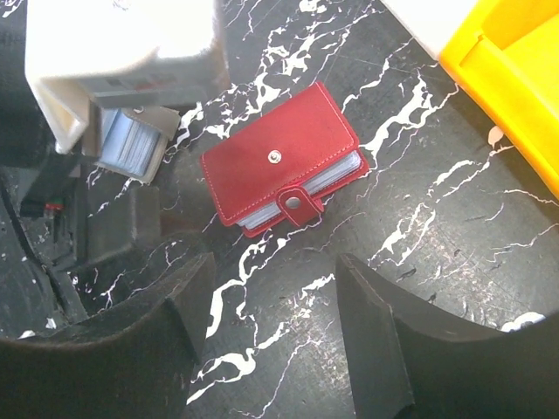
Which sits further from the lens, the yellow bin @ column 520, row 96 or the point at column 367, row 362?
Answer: The yellow bin @ column 520, row 96 is further.
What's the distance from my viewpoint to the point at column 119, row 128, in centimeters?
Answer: Depth: 31.7 centimeters.
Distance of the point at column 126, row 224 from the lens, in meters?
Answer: 0.138 meters or so.
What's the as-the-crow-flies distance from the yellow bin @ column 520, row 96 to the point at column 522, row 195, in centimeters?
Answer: ~6.4 centimeters
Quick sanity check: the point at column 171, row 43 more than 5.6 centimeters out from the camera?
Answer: Yes.
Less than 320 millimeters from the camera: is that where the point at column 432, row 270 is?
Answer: Yes.
